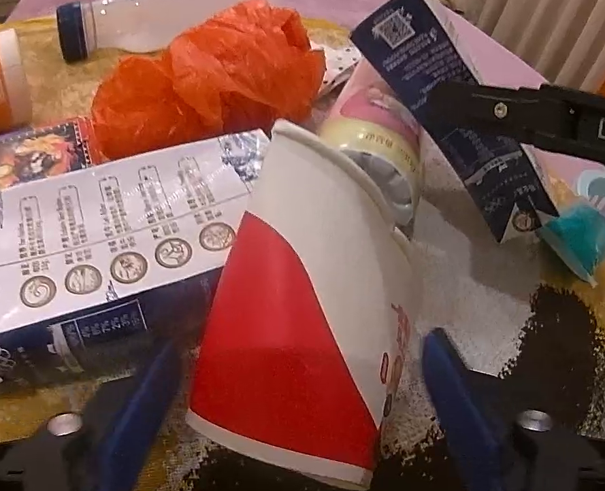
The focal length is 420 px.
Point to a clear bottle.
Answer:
(169,7)

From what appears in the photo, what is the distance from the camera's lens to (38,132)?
0.516ft

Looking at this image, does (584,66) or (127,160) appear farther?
(584,66)

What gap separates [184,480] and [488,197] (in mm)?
178

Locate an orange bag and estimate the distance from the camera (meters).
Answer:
[216,75], 0.161 meters

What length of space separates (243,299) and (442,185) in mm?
166

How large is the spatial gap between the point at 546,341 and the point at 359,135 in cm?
13.1

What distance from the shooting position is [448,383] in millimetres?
95

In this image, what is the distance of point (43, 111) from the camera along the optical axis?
0.193 metres

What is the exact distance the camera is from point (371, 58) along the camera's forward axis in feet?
0.557

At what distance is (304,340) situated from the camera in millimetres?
94

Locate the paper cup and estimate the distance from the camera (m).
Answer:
(305, 299), 0.097 m

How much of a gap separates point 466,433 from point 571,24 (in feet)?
7.367

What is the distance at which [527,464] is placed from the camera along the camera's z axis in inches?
2.54

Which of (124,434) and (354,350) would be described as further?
(354,350)

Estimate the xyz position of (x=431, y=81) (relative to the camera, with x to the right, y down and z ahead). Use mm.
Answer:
(57, -72, 168)

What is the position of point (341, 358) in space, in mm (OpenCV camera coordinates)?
(9, 26, 95)

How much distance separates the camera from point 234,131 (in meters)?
0.171

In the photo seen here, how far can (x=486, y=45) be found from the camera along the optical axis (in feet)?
4.296

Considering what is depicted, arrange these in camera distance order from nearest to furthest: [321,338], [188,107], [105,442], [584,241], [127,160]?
[105,442] → [321,338] → [127,160] → [188,107] → [584,241]
